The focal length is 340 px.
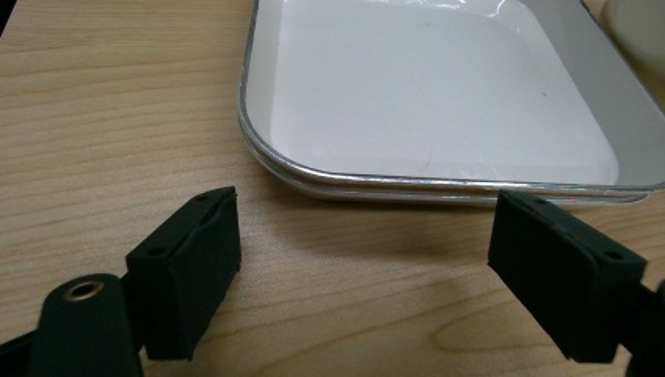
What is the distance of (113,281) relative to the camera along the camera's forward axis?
5.9 cm

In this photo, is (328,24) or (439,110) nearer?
(439,110)

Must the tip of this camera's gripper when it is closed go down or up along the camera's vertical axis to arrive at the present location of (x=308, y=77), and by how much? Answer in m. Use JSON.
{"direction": "up", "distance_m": 0.052}

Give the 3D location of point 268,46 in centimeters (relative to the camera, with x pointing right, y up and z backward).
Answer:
(-2.6, 5.8, -13.8)

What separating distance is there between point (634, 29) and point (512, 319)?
0.132 metres

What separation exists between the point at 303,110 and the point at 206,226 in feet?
0.227

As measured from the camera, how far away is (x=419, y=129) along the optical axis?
0.130 meters

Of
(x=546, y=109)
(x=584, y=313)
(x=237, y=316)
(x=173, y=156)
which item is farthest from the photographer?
(x=546, y=109)

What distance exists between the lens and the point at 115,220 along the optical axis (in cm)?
10.3

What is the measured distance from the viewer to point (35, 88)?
0.124 m

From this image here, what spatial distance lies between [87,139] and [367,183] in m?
0.098

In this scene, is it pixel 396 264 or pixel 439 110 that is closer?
pixel 396 264

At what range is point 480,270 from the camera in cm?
11.1

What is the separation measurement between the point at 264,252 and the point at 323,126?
0.165 ft

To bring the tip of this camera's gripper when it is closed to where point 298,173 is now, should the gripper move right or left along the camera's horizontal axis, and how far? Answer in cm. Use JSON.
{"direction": "left", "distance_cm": 1.9}

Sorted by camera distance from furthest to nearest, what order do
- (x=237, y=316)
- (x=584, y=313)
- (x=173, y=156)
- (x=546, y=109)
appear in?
(x=546, y=109) > (x=173, y=156) > (x=237, y=316) > (x=584, y=313)

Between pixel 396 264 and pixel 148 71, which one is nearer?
pixel 396 264

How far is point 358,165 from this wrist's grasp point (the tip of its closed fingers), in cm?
1.6

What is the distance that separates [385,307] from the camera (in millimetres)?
101

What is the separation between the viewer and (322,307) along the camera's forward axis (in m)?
0.098

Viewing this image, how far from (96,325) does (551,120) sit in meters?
0.164

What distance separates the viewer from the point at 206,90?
0.444ft

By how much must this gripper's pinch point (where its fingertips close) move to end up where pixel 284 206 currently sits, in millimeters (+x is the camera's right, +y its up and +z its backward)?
(-26, 2, 0)

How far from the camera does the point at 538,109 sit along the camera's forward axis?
14.5 cm

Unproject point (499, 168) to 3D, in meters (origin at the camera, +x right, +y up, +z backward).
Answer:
(0.061, 0.007, -0.125)

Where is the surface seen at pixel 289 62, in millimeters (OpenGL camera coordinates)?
(-18, 52, -141)

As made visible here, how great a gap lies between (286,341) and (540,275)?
0.065 metres
